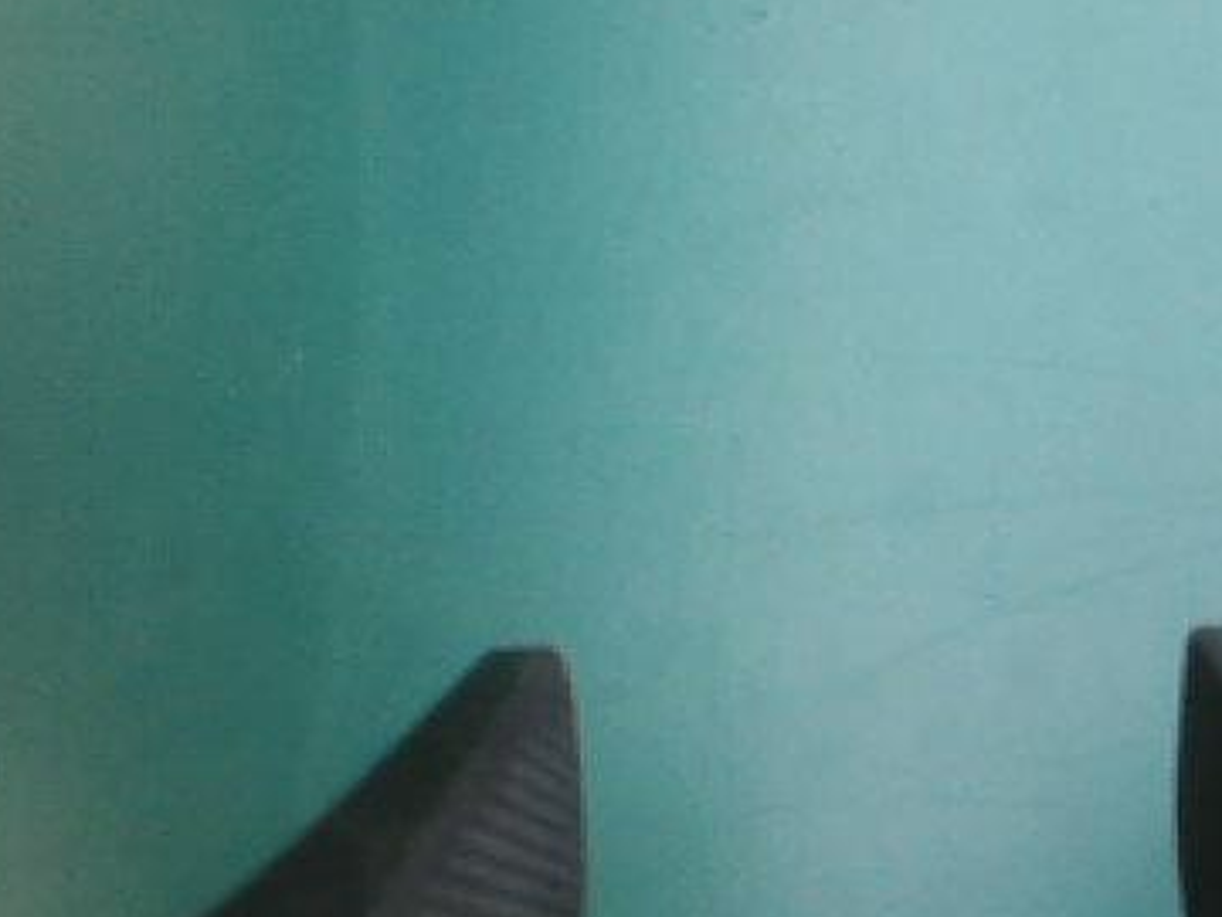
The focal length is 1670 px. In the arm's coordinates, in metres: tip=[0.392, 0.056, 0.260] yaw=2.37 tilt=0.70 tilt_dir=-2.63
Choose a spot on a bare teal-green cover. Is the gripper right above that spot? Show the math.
Bare teal-green cover: at (979, 96)
Spot straight below the gripper: (632, 815)
Gap right in the picture: about 0.071 m
Gap up in the picture: about 0.143 m
Picture right, in the arm's axes = (cos(yaw), sin(yaw)) = (cos(2.37), sin(2.37)) = (-0.717, 0.697)
Picture up, in the arm's axes = (-sin(yaw), cos(yaw)) = (-0.697, -0.717)
Move = gap right * picture right + gap up * picture up = 0.071 * (-0.717, 0.697) + 0.143 * (-0.697, -0.717) = (-0.151, -0.053) m
Goal = tip + move = (0.392, 0.056) + (-0.151, -0.053) = (0.241, 0.003) m
Length of the move = sqrt((-0.151)^2 + (-0.053)^2) = 0.160 m
Lined up (within 0.02 m)? 0.160 >= 0.02, so no
